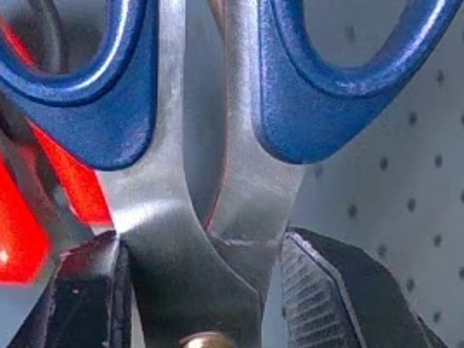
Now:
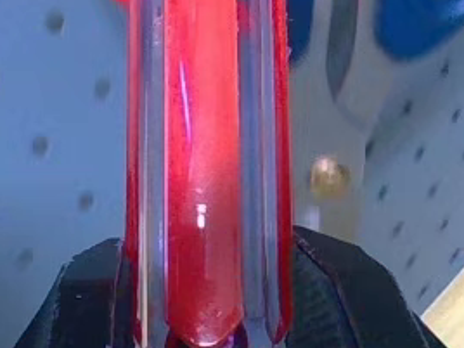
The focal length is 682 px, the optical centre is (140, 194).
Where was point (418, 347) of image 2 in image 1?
on the gripper
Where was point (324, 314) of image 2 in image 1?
on the gripper
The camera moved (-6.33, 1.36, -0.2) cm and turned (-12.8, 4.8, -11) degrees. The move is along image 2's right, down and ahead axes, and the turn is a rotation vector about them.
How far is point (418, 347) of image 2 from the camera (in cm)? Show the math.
Match in image 1: it moves with the camera, so can't triangulate
Depth ~ 7.0 cm
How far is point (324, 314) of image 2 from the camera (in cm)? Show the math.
Match in image 1: it moves with the camera, so can't triangulate
Depth ~ 8.1 cm
